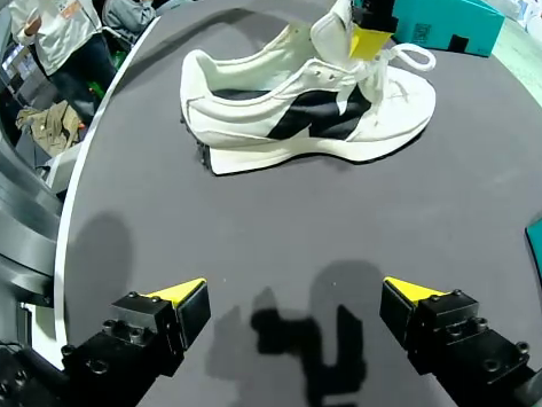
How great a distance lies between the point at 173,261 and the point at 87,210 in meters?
0.182

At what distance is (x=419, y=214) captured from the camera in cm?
21.4

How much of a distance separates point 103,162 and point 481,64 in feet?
2.572

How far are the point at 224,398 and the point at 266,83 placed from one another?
320 millimetres

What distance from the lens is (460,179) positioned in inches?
8.74

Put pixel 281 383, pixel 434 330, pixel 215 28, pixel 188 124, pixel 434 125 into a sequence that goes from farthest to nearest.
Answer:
pixel 215 28
pixel 434 125
pixel 188 124
pixel 281 383
pixel 434 330

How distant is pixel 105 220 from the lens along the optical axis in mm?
266

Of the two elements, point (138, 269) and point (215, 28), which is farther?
point (215, 28)

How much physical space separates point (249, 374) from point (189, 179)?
21.4 centimetres

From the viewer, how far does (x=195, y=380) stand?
175mm

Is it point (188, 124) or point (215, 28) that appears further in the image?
point (215, 28)

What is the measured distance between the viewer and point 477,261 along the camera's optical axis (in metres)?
0.179

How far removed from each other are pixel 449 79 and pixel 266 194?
1.261 feet

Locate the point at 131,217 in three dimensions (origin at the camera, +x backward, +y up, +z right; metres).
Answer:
(-0.262, -0.018, -0.171)

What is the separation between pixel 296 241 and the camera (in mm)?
223

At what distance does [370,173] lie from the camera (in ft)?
0.795

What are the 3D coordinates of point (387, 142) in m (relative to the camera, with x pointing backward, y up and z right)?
(-0.238, 0.067, 0.127)

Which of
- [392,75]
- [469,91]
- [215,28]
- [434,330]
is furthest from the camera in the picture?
[215,28]

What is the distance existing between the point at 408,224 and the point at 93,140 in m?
0.506

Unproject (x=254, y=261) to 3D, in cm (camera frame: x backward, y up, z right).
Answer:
(-22.0, -5.4, -1.5)

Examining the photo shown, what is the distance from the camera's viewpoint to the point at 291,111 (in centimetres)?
20.0

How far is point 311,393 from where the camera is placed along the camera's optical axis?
0.159 meters
